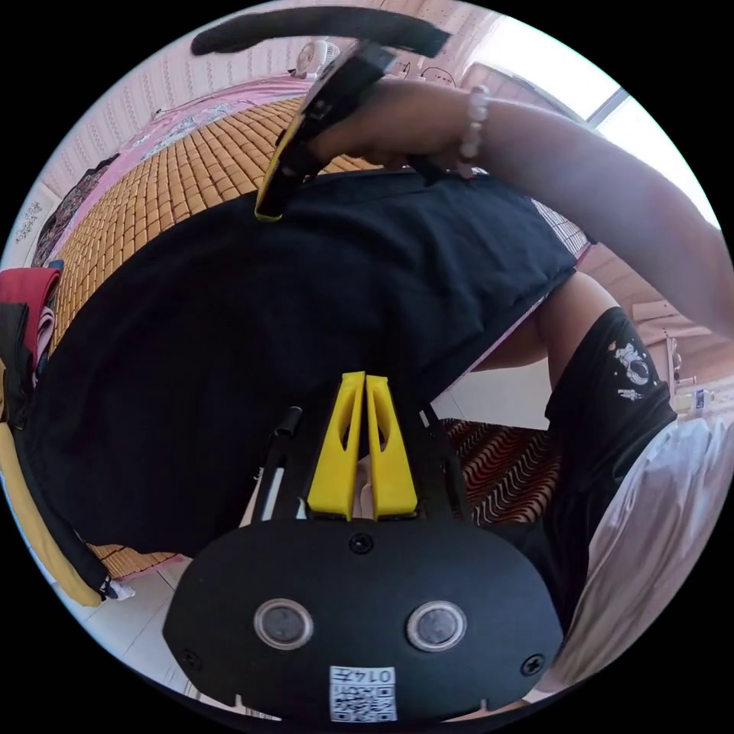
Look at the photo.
The photo places point 220,492 at a depth of 5.6in.
Along the camera's viewing axis, point 392,450 is 3.1in out.
From point 421,188 to point 466,208 it is 2.7in.
The estimated depth of point 229,429 from the camera is 6.0in.
The distance of point 387,542 from point 424,253 is about 9.3in.
From the lens, point 424,253 is about 7.9in away.
